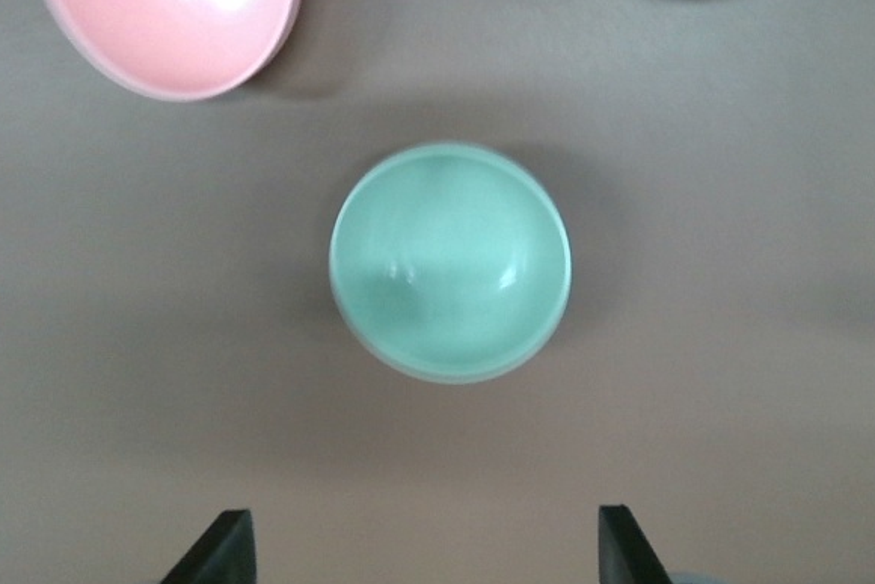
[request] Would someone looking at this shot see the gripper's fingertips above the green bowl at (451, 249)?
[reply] No.
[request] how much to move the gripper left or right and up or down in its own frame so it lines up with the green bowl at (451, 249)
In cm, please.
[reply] Move the gripper 0.3 centimetres to the right and 6.8 centimetres up.
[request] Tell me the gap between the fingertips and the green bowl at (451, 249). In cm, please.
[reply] Distance is 22.7 centimetres.
